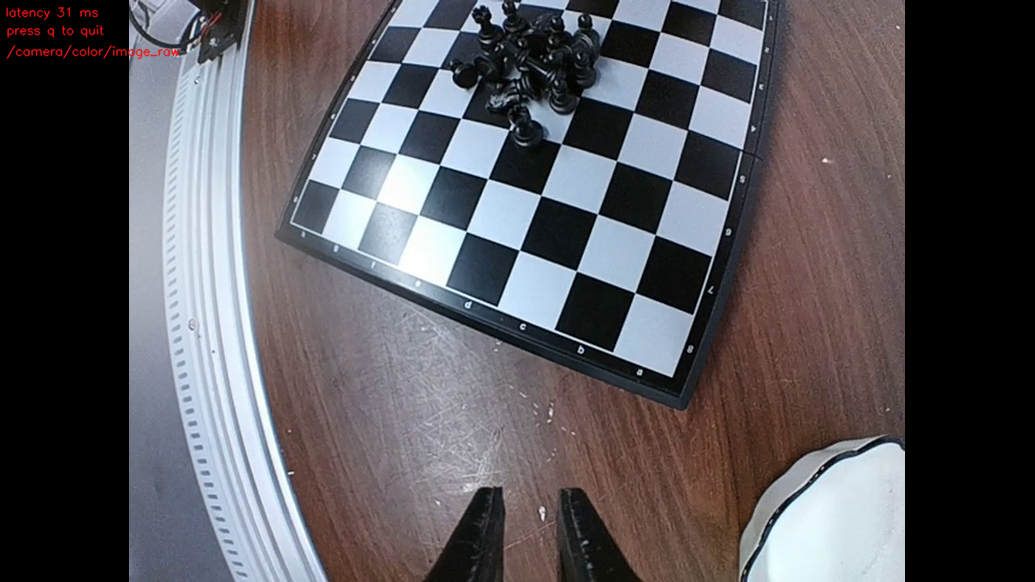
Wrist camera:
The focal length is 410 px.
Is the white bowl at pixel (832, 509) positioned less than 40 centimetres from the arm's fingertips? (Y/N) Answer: Y
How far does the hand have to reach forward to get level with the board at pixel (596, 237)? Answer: The board at pixel (596, 237) lies ahead of the gripper tips, along the gripper axis, by 13.7 centimetres.
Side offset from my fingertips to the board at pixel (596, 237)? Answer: The off-center distance of the board at pixel (596, 237) from the gripper centerline is 3.5 centimetres right.
